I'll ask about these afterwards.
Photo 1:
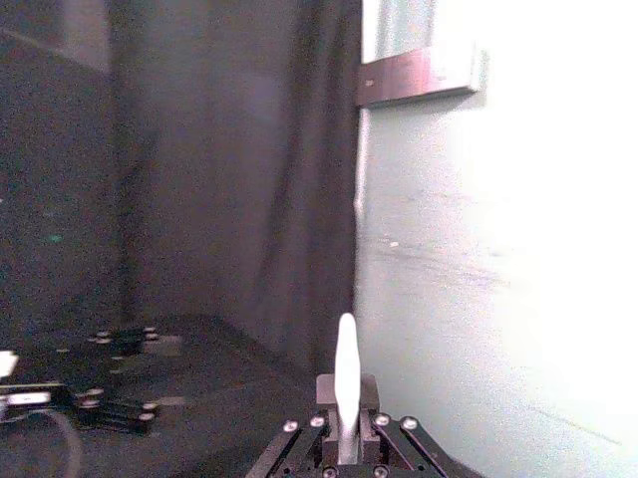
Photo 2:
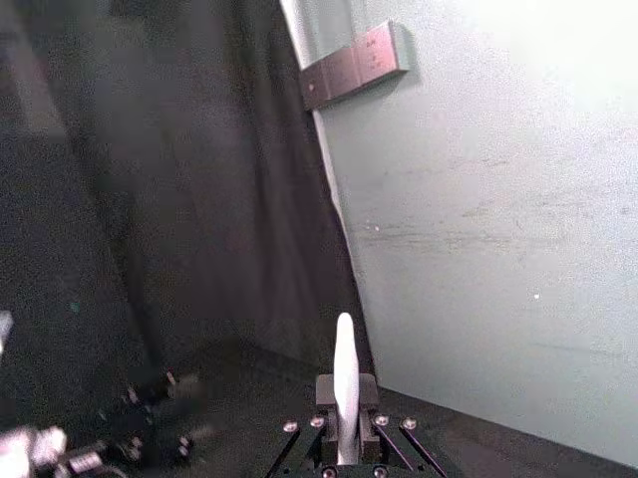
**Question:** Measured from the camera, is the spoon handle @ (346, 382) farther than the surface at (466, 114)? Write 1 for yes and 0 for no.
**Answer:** 0

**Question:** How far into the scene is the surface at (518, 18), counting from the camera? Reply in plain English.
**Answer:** The camera is 58.7 cm from the surface at (518, 18).

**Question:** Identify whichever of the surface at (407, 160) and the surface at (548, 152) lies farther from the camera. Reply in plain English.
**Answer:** The surface at (407, 160), by depth.

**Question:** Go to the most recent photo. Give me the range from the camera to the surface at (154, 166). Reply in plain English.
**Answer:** That's 80.8 cm.

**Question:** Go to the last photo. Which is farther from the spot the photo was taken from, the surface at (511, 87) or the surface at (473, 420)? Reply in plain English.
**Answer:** My answer is the surface at (511, 87).

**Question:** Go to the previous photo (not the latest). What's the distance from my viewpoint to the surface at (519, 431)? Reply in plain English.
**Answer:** Looks like 66.0 cm.

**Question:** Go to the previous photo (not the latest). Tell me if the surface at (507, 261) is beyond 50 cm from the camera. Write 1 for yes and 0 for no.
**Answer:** 1

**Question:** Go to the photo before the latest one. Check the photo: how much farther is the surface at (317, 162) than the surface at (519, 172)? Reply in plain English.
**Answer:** by 22.2 cm

